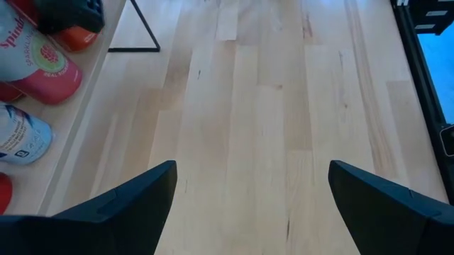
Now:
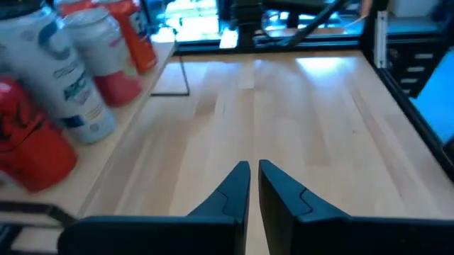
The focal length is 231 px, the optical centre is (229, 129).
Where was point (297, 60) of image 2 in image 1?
out of view
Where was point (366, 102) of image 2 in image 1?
[369, 61]
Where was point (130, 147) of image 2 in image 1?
[96, 123]
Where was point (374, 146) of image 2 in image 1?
[365, 125]
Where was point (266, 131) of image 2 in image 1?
[245, 103]
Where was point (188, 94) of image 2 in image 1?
[158, 49]
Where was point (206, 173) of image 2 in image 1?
[178, 156]
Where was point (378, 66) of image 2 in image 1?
[398, 4]
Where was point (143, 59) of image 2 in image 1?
[78, 34]
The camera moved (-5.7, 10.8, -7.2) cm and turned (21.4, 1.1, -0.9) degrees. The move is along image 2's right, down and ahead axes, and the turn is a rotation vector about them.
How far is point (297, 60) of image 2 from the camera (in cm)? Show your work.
Same point in image 1: out of view, so can't triangulate
Depth by eye ≈ 68.5 cm
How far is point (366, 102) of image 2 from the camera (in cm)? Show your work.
Same point in image 1: (369, 61)
Lens distortion: small
Without the rotation = (369, 61) rotated by (-21.4, -1.1, 0.9) degrees = (359, 152)
Parallax in y = 152 - 102 = 50 px
Pixels from centre = 152 - 129 = 23 px
Depth = (focal length · move down - pixels from centre · move ahead) / parallax = (231 · 10.8 - 23 · (-7.2)) / 50 = (2494.8 - (-165.6)) / 50 = 2660.4 / 50 = 53.2 cm
